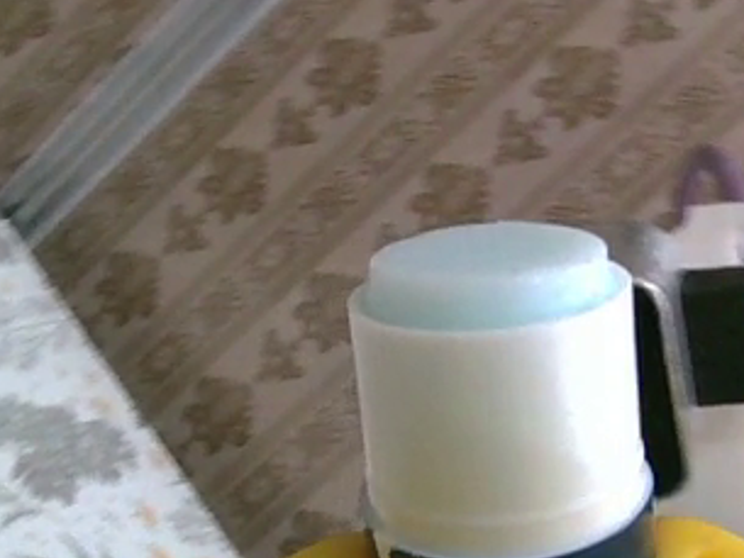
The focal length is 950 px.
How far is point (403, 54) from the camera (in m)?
0.775
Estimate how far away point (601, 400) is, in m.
0.075
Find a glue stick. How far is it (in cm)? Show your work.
Location: (506, 476)
Edge pixels: (371, 539), (651, 515)
Size in pixels = √((651 - 371)² + (539 - 515)²) = 281 px
Physical size ≈ 2.3 cm
Distance from the camera = focal length × physical size / size in pixels = 950 × 2.3 / 281 = 7.8 cm
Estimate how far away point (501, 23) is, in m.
0.755
